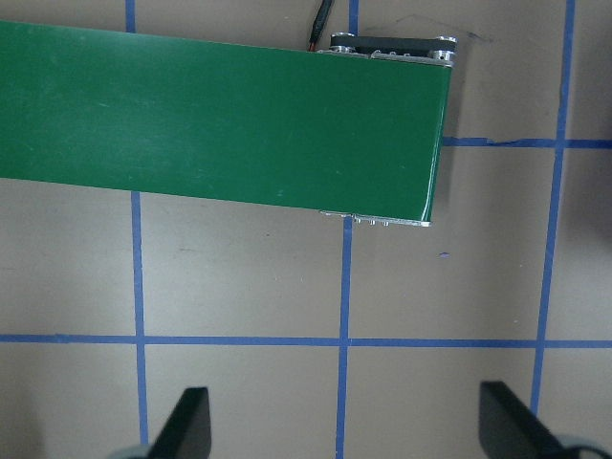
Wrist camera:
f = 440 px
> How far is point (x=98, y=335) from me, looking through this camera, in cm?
53.3 cm.
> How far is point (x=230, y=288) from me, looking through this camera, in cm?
52.6 cm.
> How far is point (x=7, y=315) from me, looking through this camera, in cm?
52.7 cm.
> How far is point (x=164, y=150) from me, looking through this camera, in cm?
43.2 cm.
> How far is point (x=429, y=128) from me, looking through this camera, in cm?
43.0 cm.
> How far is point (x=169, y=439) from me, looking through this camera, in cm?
11.2 cm.
